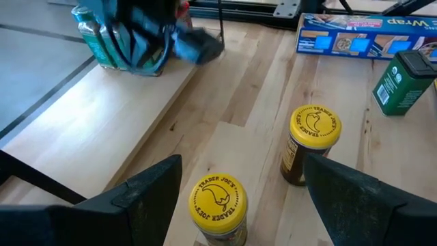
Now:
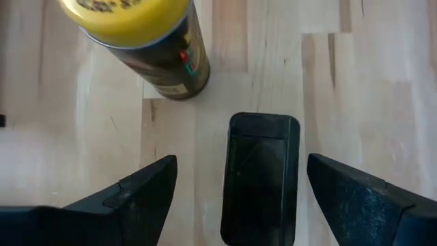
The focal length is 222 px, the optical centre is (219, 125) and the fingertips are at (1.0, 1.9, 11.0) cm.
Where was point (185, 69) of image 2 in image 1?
[229, 243]
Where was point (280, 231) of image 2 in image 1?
out of view
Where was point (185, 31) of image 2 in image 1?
[236, 231]
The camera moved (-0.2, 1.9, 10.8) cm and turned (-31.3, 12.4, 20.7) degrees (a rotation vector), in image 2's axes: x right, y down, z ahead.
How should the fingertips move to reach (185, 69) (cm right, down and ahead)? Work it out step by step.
Match in image 1: (229, 243)
Lens distortion: small
Corrected for the turn = (229, 243) rotated by (31.3, -12.4, -20.7) degrees = (198, 113)
Shift in y = 113 - 69 = 44 px
Pixels from centre = 113 - 125 = -12 px
Depth = (focal length · move down - pixels from centre · move ahead) / shift = (222 · 1.9 - (-12) · 10.8) / 44 = (421.8 - (-129.6)) / 44 = 551.4 / 44 = 12.5 cm
Right of the camera = (x - centre x) · depth / focal length = (185 - 219) · 12.5 / 222 = -1.9 cm
Down from the camera = (y - centre y) · depth / focal length = (69 - 125) · 12.5 / 222 = -3.2 cm
Offset = (right, down, depth) - fingertips = (-1.9, -3.2, 12.5) - (1.0, 1.9, 11.0) = (-2.9, -5.1, 1.5) cm
Between the fingers? no
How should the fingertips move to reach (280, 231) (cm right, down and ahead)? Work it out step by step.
Match in image 1: out of view, so can't triangulate
Estimated depth ≈ 9.2 cm
Right of the camera = (x - centre x) · depth / focal length = (280 - 219) · 9.2 / 222 = 2.5 cm
Down from the camera = (y - centre y) · depth / focal length = (231 - 125) · 9.2 / 222 = 4.4 cm
Offset = (right, down, depth) - fingertips = (2.5, 4.4, 9.2) - (1.0, 1.9, 11.0) = (1.5, 2.5, -1.8) cm
Between the fingers? no
